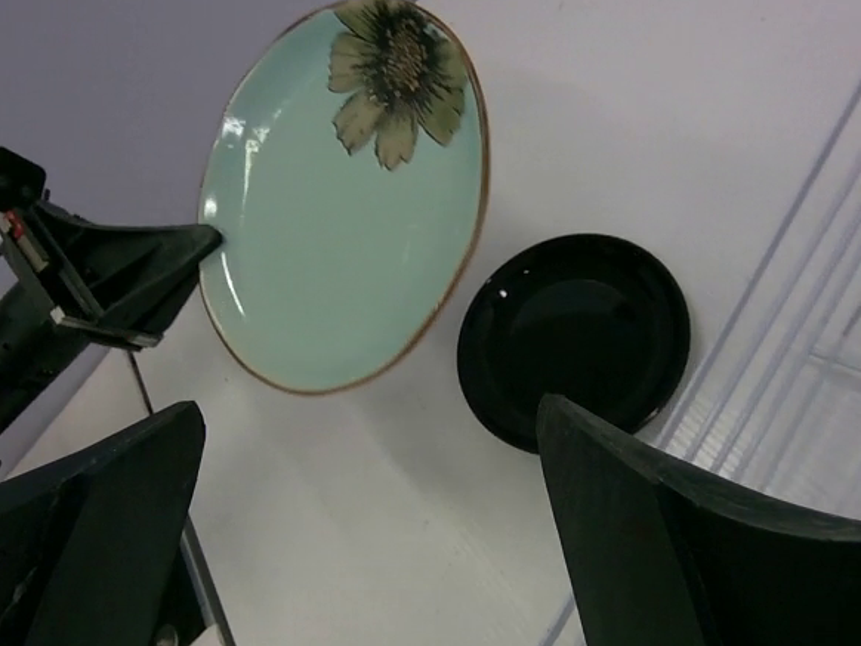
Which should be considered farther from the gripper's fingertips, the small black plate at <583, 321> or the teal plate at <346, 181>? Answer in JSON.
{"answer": "small black plate"}

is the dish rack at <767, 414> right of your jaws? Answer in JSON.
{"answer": true}

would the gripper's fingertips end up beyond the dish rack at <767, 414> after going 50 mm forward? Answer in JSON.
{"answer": false}

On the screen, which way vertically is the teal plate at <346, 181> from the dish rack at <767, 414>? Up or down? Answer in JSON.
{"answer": "up"}

